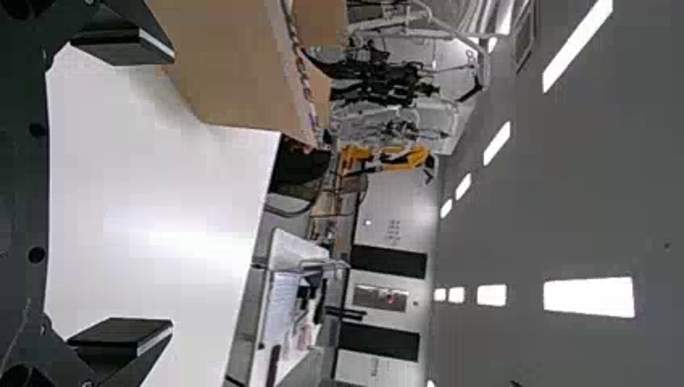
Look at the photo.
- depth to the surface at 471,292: 236.2 in.
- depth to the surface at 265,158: 27.8 in.
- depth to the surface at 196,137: 18.5 in.
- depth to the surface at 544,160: 151.7 in.
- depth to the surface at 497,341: 179.3 in.
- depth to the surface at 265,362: 47.2 in.
